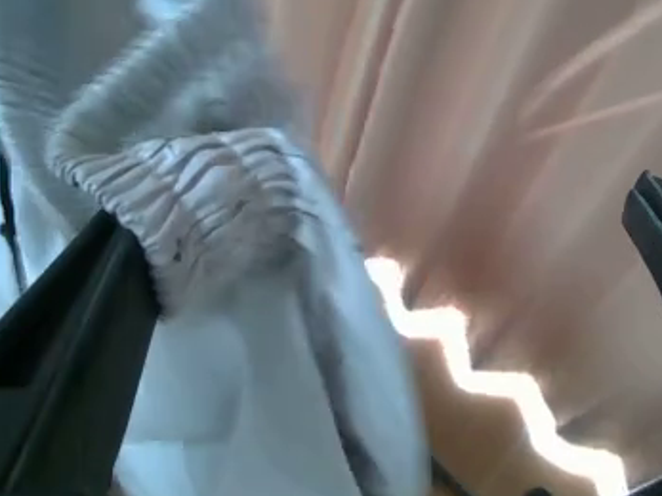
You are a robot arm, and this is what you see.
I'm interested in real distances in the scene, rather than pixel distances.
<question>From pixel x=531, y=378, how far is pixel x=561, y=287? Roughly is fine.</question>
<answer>11 inches</answer>
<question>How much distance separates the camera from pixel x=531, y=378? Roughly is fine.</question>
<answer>47 inches</answer>
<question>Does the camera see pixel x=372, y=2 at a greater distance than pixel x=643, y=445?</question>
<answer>Nope</answer>
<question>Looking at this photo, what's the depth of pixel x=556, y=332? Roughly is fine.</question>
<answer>42 inches</answer>
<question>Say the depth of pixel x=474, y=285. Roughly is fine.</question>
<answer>45 inches</answer>
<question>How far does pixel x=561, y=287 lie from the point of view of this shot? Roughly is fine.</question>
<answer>39 inches</answer>
